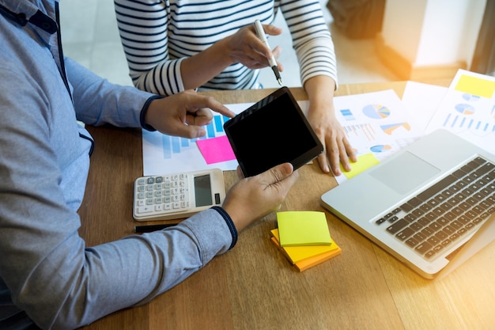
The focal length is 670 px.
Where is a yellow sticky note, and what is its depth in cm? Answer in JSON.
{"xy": [309, 256], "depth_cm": 103.8}
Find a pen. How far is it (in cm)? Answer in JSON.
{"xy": [266, 42], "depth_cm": 126.0}
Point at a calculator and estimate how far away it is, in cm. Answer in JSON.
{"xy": [177, 195], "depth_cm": 112.6}
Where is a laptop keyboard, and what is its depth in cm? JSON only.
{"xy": [445, 209], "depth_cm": 109.7}
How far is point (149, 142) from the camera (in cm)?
125.4
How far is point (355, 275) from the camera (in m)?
1.031
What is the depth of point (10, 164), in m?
0.882
